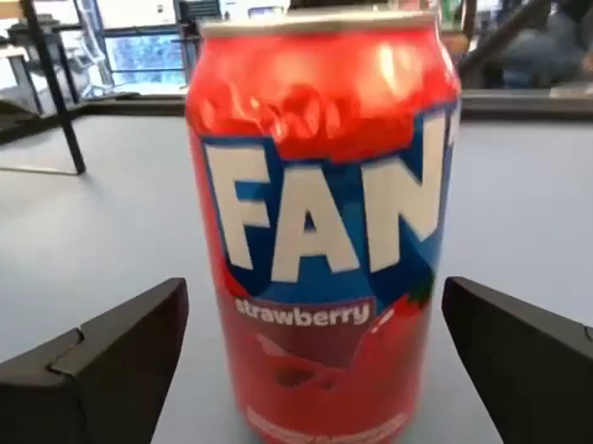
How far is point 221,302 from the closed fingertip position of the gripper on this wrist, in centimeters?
2.6

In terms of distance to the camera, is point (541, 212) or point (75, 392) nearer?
point (75, 392)

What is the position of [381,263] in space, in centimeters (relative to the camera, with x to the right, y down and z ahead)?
(2.0, 1.0, 9.4)

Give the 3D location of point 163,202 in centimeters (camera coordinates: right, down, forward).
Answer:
(-11.4, -1.6, 33.8)

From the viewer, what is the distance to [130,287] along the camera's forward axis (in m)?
0.229

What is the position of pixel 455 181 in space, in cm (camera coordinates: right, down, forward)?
(13.1, -3.3, 33.7)

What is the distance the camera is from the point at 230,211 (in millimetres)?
93

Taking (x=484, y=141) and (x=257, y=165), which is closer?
(x=257, y=165)

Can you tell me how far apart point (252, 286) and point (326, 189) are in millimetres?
32

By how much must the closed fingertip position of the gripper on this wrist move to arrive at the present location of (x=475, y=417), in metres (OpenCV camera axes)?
(0.058, 0.048, 0.031)

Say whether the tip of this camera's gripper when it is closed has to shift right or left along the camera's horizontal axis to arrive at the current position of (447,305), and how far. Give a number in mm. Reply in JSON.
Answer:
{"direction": "right", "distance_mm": 35}

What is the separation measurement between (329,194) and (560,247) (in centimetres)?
21.0

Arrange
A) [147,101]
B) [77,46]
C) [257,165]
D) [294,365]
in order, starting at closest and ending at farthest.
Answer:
[257,165], [294,365], [147,101], [77,46]

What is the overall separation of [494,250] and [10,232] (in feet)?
1.158

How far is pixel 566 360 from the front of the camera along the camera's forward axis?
0.068 metres

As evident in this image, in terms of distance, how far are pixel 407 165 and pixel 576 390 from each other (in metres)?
0.050

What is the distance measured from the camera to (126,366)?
0.072 metres

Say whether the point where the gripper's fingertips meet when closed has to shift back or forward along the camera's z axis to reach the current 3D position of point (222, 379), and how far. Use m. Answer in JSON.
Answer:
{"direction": "forward", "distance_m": 0.055}

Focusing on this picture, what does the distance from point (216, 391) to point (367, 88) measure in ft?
0.432

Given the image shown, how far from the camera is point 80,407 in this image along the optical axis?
5.8 cm

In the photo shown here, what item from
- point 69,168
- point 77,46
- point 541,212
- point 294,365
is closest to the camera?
point 294,365

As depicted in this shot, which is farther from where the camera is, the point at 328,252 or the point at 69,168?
the point at 69,168

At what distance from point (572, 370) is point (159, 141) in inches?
20.06

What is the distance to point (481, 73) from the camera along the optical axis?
0.471 meters

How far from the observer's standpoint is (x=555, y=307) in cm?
19.0

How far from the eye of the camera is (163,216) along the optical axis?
31.5cm

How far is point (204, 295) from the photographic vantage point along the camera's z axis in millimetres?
218
